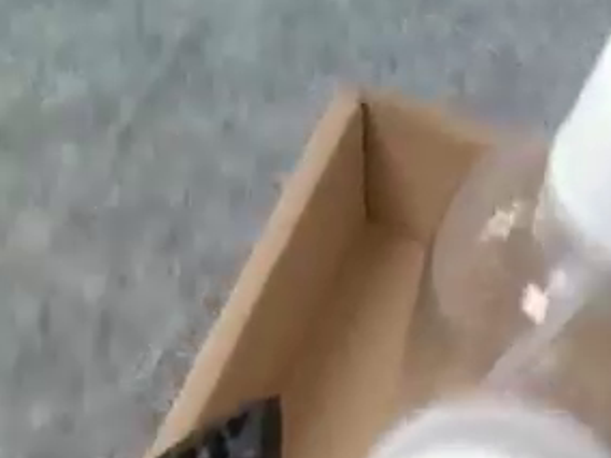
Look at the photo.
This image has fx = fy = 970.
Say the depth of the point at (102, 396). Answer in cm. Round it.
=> It's roughly 28cm from the lens.
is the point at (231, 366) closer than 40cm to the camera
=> Yes
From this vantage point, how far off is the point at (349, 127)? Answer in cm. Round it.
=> Approximately 25cm.
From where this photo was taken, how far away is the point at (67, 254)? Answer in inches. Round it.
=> It's about 12in away.
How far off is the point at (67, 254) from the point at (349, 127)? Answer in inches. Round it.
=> Looks like 4in.
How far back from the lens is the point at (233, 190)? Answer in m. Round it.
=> Estimated at 0.32m.
